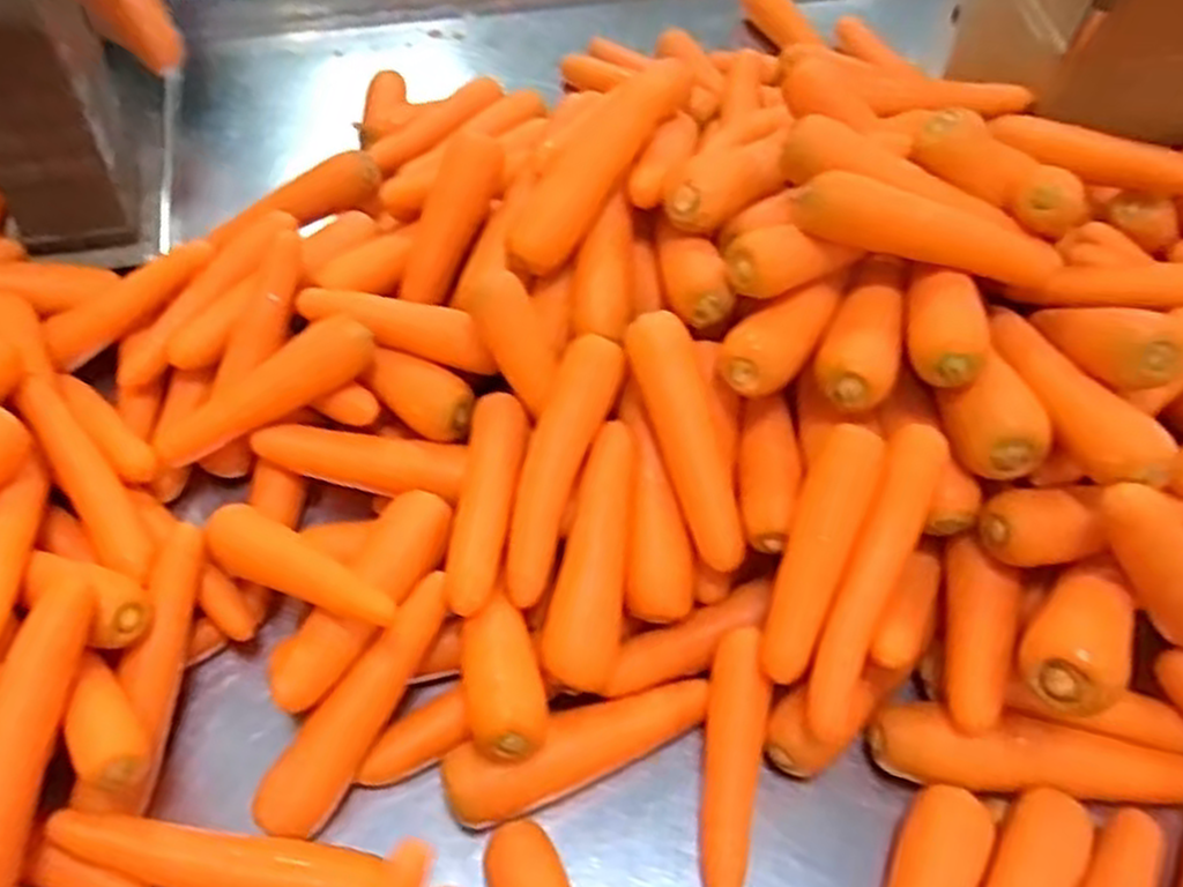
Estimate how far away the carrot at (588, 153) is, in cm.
63.3
